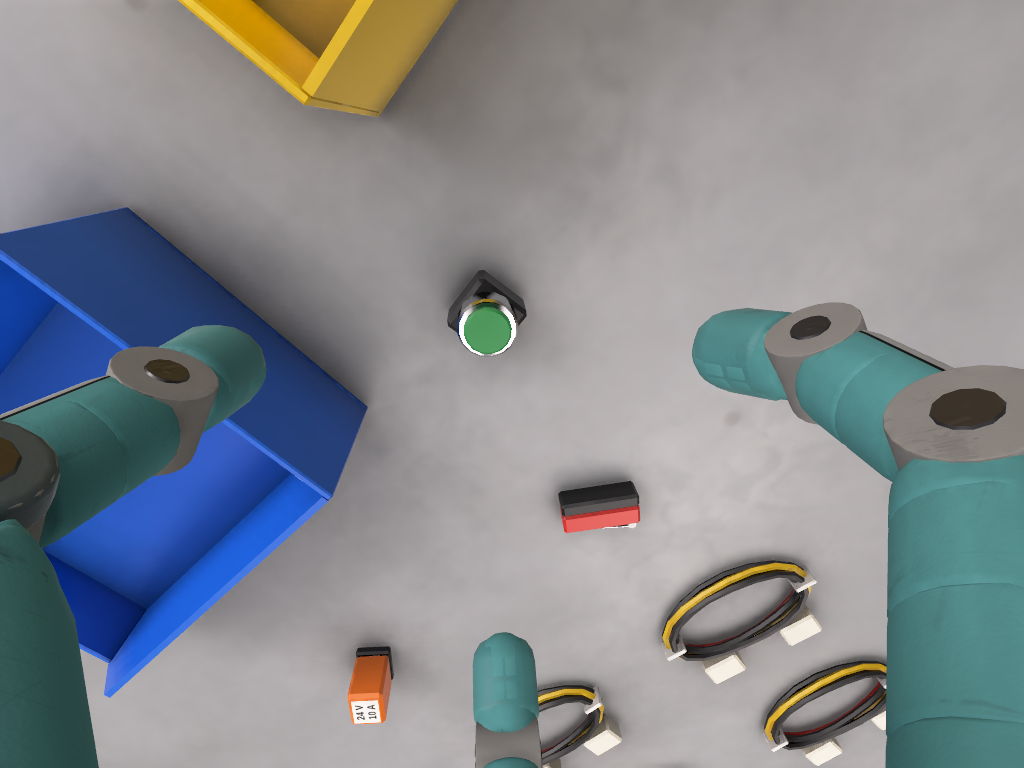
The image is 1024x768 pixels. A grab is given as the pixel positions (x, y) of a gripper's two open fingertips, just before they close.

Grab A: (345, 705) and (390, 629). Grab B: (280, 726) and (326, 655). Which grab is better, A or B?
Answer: A

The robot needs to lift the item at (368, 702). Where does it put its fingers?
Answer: [[340, 672], [408, 667]]

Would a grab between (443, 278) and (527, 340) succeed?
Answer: Yes

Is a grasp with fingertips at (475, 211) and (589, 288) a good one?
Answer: No

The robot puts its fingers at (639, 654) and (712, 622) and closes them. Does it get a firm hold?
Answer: Yes

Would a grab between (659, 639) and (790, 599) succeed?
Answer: No

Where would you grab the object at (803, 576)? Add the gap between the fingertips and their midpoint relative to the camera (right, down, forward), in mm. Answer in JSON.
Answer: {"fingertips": [[721, 567], [751, 657]], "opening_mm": 90, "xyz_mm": [150, 153, 368]}

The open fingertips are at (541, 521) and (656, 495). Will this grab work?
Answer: Yes

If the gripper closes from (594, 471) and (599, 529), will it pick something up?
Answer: Yes

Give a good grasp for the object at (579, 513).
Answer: [[525, 505], [666, 498]]

